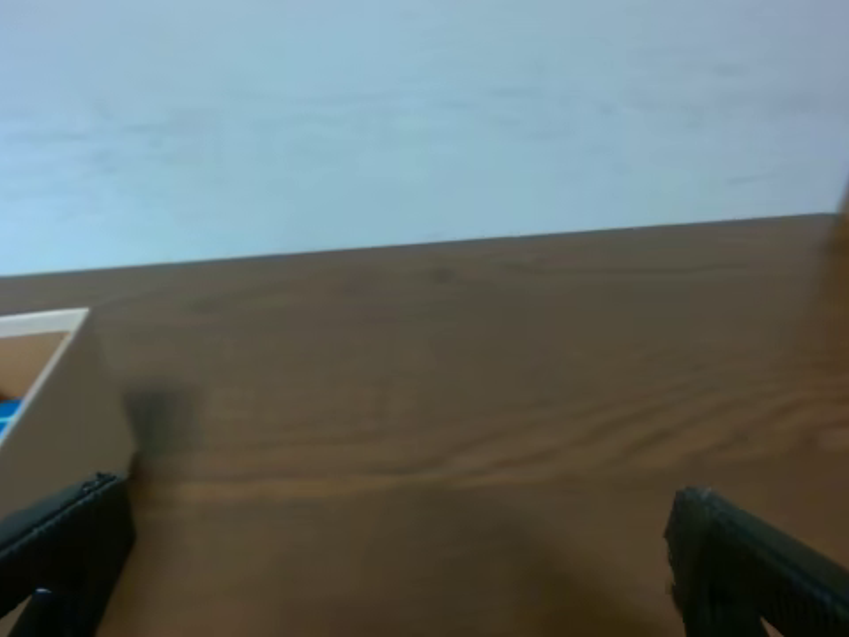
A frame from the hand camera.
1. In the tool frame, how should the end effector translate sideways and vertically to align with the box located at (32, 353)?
0.203 metres left and 0.080 metres down
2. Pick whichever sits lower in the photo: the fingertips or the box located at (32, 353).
the fingertips
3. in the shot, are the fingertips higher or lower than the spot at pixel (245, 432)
lower
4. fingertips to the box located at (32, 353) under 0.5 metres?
yes
